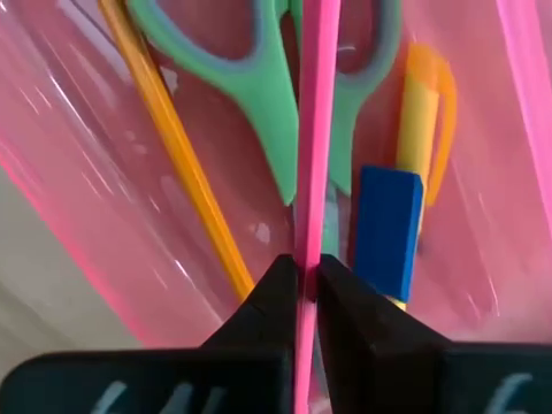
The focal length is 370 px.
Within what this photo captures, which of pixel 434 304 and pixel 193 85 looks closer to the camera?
pixel 193 85

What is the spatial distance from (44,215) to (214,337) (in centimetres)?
9.6

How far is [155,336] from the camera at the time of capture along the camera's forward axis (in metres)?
0.148

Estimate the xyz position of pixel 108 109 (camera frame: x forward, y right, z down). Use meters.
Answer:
(0.117, -0.053, -0.031)

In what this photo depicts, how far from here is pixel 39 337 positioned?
0.463 ft

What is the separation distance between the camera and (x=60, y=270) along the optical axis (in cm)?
13.3

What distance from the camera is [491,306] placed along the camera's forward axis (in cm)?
16.5

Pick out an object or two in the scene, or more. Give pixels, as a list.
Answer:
- pink stick (314, 127)

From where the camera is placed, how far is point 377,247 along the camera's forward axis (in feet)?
0.440

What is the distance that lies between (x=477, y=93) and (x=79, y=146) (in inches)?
5.38

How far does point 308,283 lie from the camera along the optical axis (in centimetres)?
9.0

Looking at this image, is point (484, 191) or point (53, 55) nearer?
point (53, 55)

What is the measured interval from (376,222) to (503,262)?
0.221 feet

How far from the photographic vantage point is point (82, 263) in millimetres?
134

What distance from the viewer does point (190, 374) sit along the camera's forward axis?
34 millimetres

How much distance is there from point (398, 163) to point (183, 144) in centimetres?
7.4

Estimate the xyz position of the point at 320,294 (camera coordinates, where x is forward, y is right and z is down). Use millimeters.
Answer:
(86, 10, 20)
